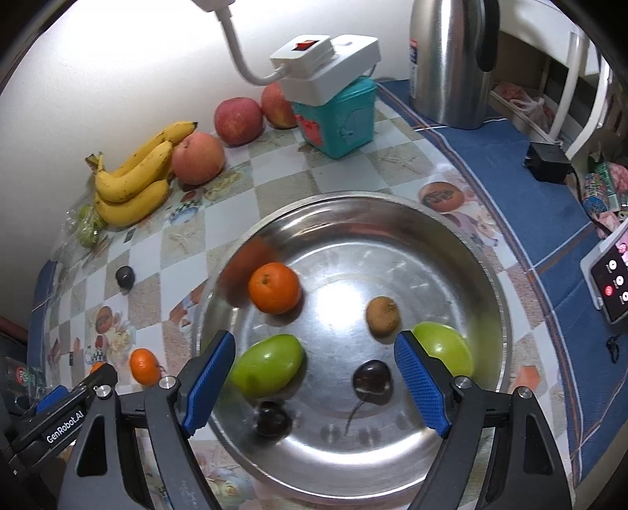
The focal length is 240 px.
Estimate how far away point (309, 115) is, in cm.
21.6
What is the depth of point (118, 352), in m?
0.213
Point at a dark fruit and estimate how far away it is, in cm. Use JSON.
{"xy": [273, 420], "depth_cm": 14.5}
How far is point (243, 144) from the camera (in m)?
0.312
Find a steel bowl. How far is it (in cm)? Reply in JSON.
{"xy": [352, 248], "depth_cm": 20.5}
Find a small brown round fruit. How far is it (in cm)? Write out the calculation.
Location: (382, 312)
Opposite edges: (367, 322), (398, 309)
Size in pixels = sqrt((398 - 367)^2 + (322 - 309)^2) = 34 px
True size: about 2.3 cm
Distance from the camera = focal length * true size / size in pixels = 240 * 2.3 / 34 = 16.2 cm
